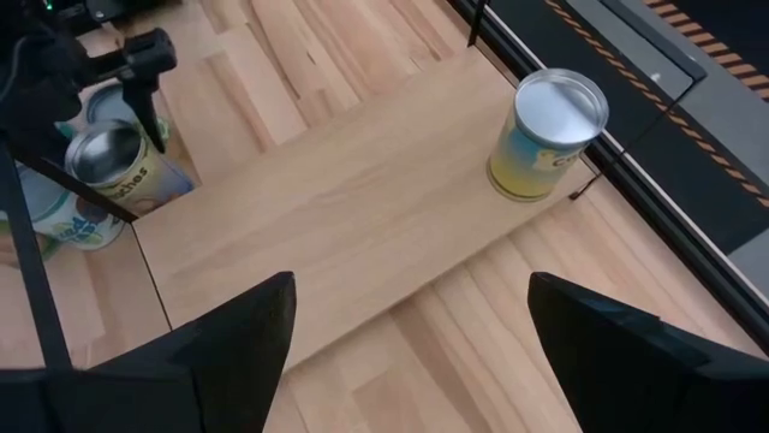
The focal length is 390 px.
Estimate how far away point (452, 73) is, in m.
0.424
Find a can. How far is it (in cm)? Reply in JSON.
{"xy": [559, 112], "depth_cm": 28.8}
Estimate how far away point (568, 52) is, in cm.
156.8
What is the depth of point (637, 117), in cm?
144.2
